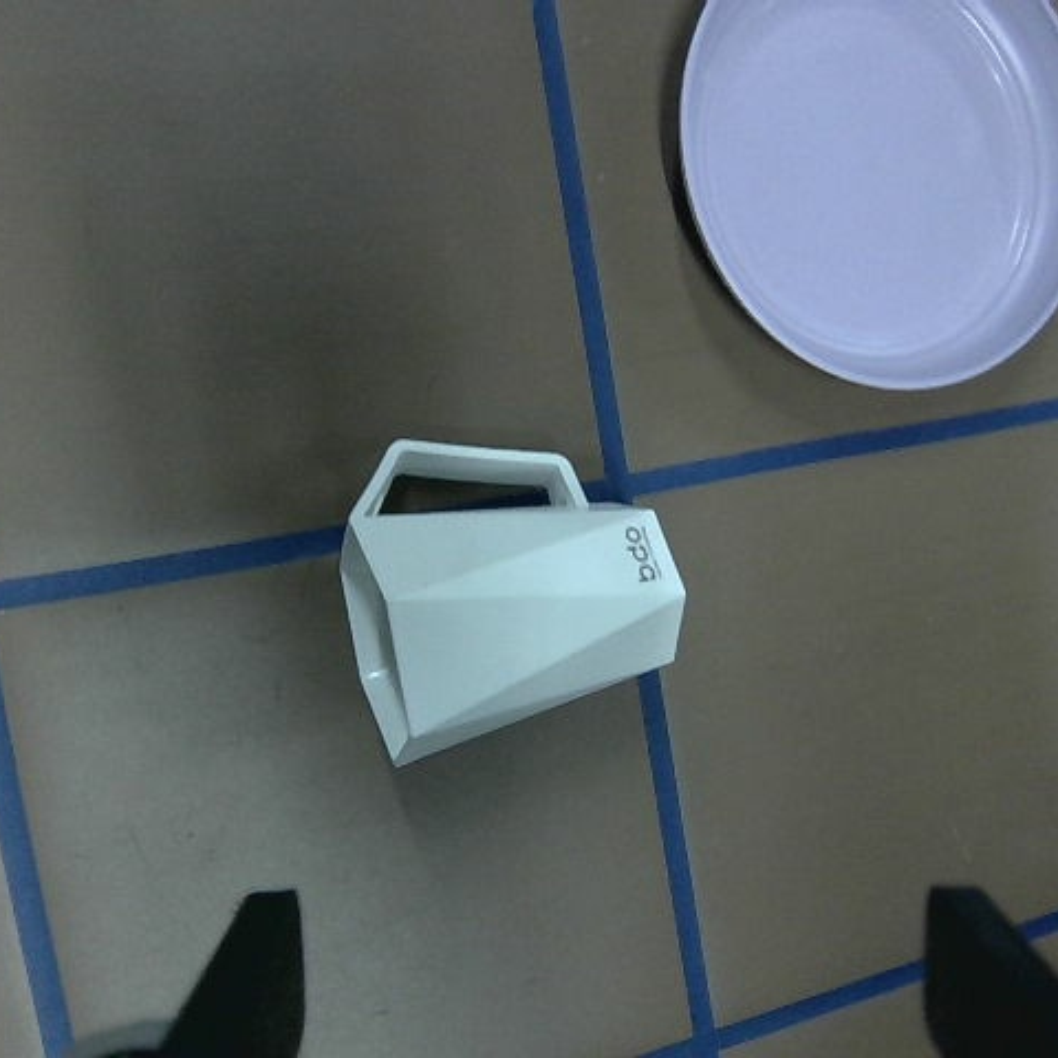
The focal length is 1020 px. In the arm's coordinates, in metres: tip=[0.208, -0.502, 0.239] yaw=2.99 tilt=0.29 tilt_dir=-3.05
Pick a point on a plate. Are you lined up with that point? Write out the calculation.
Plate: pixel (889, 155)
Spot straight below the gripper: (434, 699)
Offset right in the image ≈ 0.214 m
Offset up in the image ≈ 0.209 m
Image right, in the arm's axes = (cos(yaw), sin(yaw)) = (cos(2.99), sin(2.99)) = (-0.989, 0.151)
Image up, in the arm's axes = (-sin(yaw), cos(yaw)) = (-0.151, -0.989)
Move = offset right × image right + offset up × image up = 0.214 × (-0.989, 0.151) + 0.209 × (-0.151, -0.989) = (-0.243, -0.174) m
Target = tip + move = (0.208, -0.502) + (-0.243, -0.174) = (-0.035, -0.676) m
Distance to move = √((-0.243)² + (-0.174)²) = 0.299 m
Lined up (within 0.02 m)? 0.299 ≥ 0.02, so no
